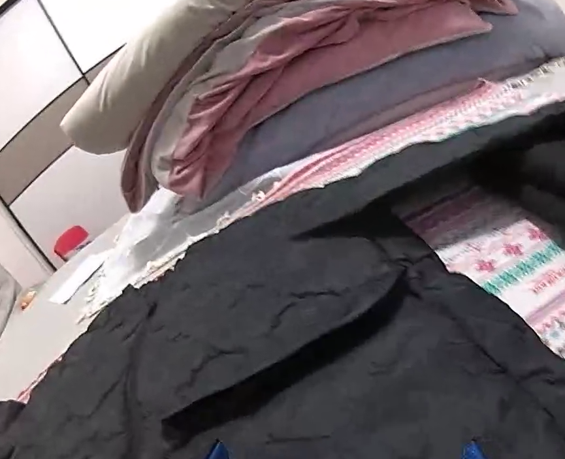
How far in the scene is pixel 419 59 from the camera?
0.670 metres

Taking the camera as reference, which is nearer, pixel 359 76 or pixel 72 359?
pixel 72 359

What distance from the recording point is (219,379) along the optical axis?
245mm

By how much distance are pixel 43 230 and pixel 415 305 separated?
2.109 metres

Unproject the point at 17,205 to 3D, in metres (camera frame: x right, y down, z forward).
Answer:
(-1.399, -0.222, 1.808)

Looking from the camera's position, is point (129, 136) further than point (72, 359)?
Yes

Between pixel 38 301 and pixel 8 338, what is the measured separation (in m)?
0.173

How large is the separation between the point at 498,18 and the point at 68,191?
1.935m

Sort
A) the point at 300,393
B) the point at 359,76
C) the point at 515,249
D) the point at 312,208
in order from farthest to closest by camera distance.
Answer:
the point at 359,76 → the point at 312,208 → the point at 515,249 → the point at 300,393

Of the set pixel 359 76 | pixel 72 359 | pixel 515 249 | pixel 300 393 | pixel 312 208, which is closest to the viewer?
pixel 300 393

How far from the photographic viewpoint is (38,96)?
175.5 centimetres

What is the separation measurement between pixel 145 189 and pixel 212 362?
0.526 meters

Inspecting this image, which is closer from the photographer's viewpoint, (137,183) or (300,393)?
(300,393)

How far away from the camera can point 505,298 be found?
248mm

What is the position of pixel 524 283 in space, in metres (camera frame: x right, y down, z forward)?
(0.172, 0.032, 0.250)

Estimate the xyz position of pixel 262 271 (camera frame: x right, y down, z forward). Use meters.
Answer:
(-0.018, 0.038, 0.361)

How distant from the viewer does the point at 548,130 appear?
0.299 metres

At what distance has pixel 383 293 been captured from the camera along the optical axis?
0.235m

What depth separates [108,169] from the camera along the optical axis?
75.17 inches

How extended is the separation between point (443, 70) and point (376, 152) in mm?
239

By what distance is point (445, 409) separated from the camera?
0.540ft

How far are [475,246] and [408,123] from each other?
0.414 m

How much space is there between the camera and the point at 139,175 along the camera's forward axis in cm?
75.9
